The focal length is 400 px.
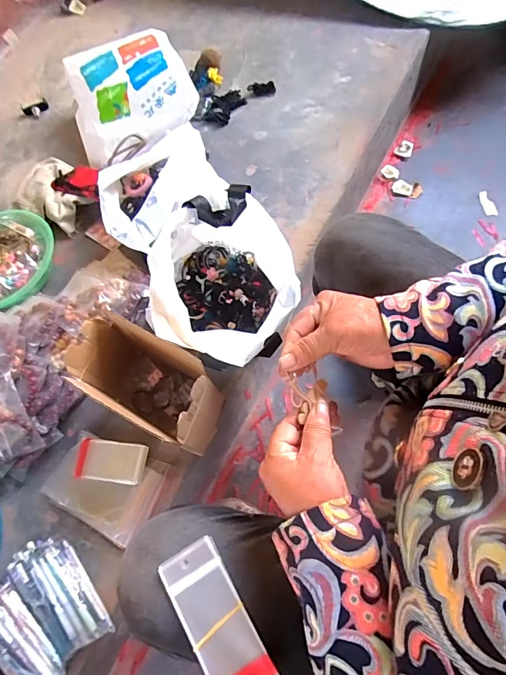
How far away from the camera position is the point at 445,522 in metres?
0.212

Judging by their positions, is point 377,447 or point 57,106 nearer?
point 377,447

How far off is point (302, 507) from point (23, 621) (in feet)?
1.762

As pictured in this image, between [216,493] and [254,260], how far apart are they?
47.9 centimetres

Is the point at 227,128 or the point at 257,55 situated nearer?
the point at 227,128

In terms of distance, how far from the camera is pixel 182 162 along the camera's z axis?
0.811 m

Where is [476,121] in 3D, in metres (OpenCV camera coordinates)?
(0.633, -0.613, 1.125)

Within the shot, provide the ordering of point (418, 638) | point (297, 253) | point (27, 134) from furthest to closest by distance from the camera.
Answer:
point (27, 134) → point (297, 253) → point (418, 638)

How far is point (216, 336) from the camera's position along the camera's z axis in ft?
2.145

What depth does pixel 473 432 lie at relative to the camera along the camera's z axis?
0.762 ft

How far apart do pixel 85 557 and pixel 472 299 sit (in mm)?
661

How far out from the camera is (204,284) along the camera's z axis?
2.465 ft

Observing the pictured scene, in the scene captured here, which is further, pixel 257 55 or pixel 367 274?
pixel 257 55

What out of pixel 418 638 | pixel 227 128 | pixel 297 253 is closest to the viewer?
pixel 418 638

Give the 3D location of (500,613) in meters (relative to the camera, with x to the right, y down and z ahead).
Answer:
(0.106, 0.118, 0.170)

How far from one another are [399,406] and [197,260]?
0.532m

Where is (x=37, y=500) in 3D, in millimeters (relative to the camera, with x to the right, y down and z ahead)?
(-369, 280, 680)

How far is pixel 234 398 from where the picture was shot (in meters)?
0.746

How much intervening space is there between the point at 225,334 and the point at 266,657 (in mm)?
435

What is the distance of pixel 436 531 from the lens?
21.6 cm

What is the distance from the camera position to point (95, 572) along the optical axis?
619 mm

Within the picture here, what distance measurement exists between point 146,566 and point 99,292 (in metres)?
0.493

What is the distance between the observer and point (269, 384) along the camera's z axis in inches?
34.73
